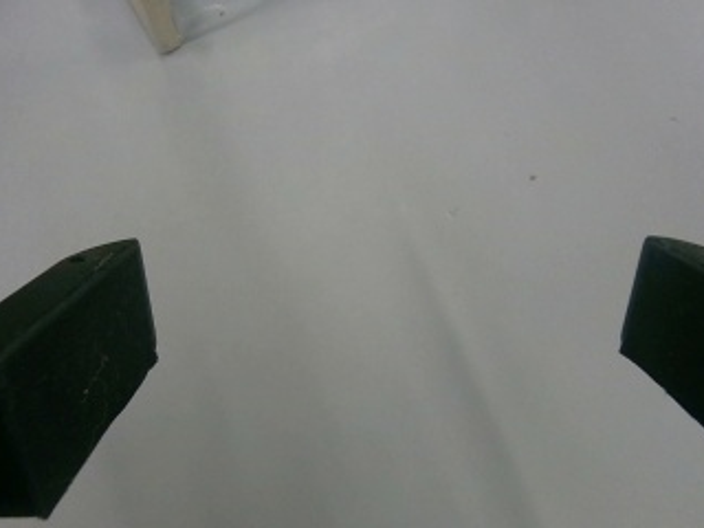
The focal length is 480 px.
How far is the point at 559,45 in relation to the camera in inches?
8.40

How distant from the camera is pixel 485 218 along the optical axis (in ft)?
0.654

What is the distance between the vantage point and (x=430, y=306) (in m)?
0.193

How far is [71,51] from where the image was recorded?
23.4 cm

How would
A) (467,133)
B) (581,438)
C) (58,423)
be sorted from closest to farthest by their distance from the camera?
(58,423), (581,438), (467,133)

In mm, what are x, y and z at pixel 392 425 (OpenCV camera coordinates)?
(16, 63, 185)

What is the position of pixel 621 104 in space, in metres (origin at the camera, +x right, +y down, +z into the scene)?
(0.117, -0.069, 0.205)

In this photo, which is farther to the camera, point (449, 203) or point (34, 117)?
point (34, 117)

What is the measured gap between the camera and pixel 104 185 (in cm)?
21.7

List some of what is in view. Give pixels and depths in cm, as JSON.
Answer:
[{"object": "bag", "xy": [157, 25], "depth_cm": 21.2}]

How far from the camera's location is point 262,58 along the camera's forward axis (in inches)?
8.83

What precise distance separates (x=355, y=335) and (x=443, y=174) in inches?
3.07

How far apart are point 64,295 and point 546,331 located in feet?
0.556

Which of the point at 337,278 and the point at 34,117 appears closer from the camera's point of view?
the point at 337,278

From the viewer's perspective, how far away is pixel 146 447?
0.190m

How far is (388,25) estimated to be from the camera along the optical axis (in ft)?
0.731

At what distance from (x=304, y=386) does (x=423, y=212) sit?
0.087 metres

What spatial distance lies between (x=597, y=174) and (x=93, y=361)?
0.198 meters
